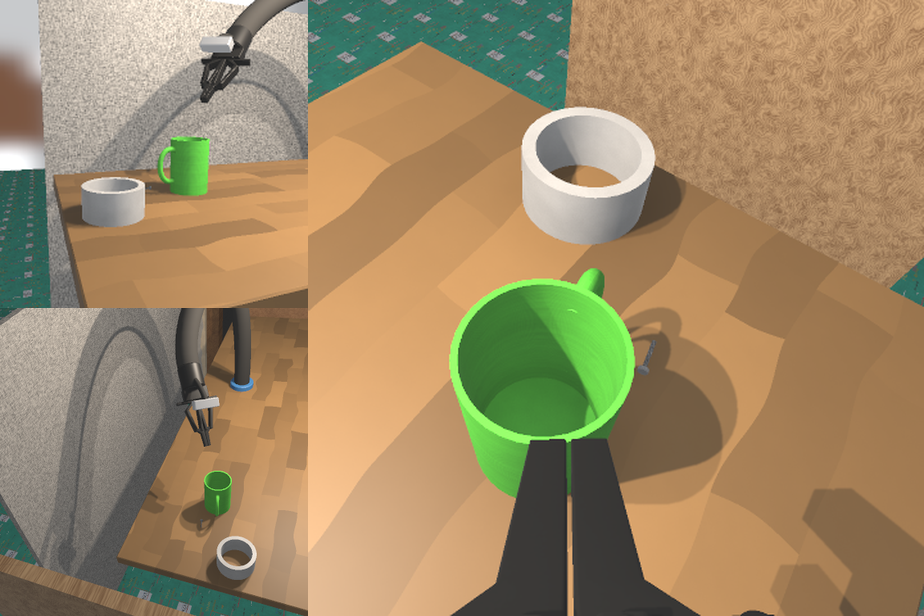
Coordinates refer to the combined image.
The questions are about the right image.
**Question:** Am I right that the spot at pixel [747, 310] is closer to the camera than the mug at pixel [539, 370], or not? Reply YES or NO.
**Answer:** NO

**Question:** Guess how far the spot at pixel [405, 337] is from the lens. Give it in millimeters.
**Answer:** 300 millimeters

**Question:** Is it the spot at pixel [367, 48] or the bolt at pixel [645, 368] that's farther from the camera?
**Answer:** the spot at pixel [367, 48]

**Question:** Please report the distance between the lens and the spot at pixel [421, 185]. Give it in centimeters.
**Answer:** 36.9 centimeters

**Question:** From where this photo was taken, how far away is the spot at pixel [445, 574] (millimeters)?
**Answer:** 236 millimeters

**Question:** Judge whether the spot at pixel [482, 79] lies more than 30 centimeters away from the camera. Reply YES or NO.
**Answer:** YES

